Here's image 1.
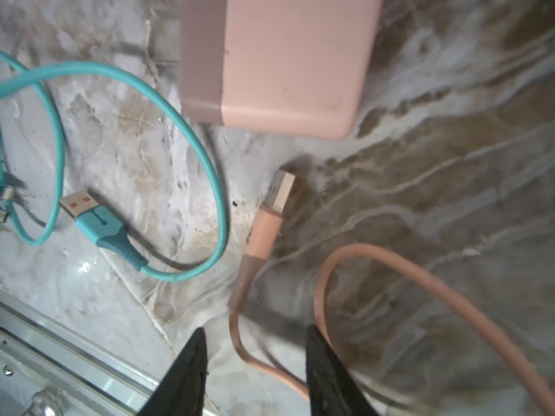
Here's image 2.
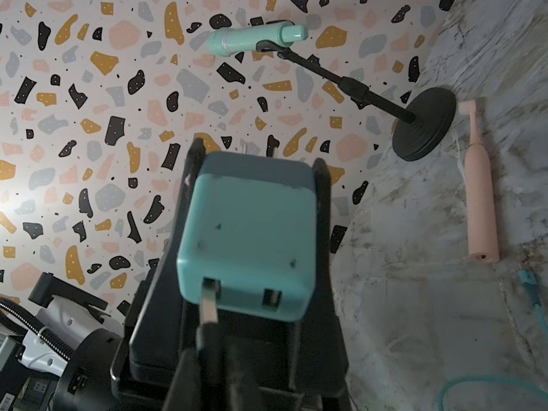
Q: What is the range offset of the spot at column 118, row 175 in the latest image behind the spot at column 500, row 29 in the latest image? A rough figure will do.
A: roughly 15 centimeters
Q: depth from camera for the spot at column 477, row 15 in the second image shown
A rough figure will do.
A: roughly 57 centimeters
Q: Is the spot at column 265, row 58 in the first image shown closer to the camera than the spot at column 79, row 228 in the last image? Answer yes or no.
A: yes
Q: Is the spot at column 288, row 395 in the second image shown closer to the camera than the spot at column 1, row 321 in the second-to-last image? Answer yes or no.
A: yes
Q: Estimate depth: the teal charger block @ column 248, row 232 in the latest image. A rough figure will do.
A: roughly 11 centimeters
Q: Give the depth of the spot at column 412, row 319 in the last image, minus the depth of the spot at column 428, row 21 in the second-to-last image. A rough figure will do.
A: 40 centimeters
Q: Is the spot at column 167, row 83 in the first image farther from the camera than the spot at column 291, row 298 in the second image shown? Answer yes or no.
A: no
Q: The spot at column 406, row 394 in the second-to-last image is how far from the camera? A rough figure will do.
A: roughly 10 centimeters
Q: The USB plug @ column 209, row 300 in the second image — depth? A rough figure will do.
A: roughly 11 centimeters
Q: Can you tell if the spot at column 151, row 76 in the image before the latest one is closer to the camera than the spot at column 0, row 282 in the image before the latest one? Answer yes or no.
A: yes
